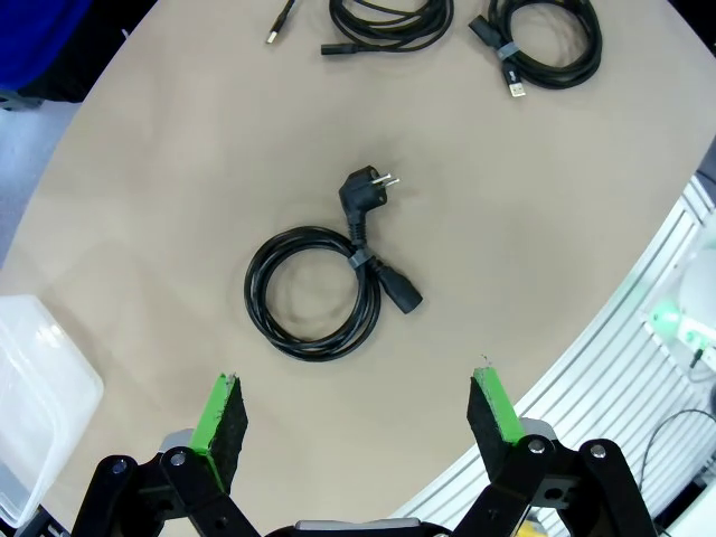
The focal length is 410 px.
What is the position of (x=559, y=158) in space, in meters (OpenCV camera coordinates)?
(0.200, -0.116, 0.353)

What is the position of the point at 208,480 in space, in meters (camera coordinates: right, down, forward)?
(-0.036, 0.049, 0.085)

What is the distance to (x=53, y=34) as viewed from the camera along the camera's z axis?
371 mm

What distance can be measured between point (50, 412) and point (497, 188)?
0.492m

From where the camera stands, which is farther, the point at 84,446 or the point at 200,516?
the point at 84,446

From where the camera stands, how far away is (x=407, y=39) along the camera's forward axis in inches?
13.34

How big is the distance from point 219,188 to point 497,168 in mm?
269

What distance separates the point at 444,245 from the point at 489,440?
274 millimetres

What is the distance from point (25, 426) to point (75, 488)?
123mm

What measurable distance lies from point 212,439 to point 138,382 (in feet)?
1.269

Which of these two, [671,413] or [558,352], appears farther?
[671,413]

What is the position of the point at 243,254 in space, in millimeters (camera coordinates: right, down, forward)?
(-111, -21, 387)

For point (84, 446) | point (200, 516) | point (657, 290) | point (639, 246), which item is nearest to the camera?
point (200, 516)

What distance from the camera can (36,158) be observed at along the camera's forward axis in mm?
1334

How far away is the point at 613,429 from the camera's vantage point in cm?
53.5

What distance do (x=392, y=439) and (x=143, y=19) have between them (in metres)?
0.552

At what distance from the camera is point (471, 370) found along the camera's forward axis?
0.387 m

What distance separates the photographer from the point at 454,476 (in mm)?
562

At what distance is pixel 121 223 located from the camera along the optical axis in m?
0.391

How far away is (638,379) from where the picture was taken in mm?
521

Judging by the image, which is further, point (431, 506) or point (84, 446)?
point (431, 506)

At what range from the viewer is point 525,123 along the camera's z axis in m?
0.351

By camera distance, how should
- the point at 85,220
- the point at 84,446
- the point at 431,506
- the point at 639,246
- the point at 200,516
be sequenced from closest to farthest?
the point at 200,516, the point at 639,246, the point at 85,220, the point at 84,446, the point at 431,506
